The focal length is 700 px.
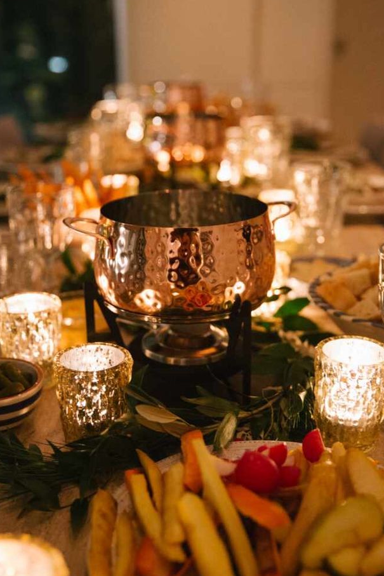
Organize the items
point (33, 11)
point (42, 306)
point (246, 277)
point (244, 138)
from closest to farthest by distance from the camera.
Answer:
point (246, 277), point (42, 306), point (244, 138), point (33, 11)

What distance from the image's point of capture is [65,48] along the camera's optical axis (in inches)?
208

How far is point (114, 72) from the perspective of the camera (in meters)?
5.59

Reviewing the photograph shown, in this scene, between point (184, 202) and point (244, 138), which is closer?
point (184, 202)

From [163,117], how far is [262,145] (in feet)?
1.26

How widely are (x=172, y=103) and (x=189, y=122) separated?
0.58 meters

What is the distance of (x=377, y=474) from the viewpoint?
660 mm

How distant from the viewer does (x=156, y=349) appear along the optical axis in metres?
0.98

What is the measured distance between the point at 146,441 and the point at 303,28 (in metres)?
5.23

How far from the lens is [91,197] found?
5.53 ft

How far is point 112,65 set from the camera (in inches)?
218

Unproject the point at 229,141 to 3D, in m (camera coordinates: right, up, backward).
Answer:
(0.12, 0.46, -2.21)

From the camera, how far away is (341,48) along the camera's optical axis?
604cm

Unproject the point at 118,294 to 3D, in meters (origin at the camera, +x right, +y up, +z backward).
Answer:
(-0.09, -0.01, -0.91)

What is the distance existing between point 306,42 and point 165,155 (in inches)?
153

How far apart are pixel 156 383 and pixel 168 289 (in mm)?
134

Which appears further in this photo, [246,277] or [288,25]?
[288,25]

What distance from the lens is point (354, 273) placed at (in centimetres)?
114

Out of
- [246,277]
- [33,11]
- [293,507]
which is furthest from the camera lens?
[33,11]

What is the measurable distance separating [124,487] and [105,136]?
6.03 feet

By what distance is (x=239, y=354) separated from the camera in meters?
0.98

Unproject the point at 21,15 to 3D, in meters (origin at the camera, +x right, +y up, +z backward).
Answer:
(-1.23, 1.96, -5.05)
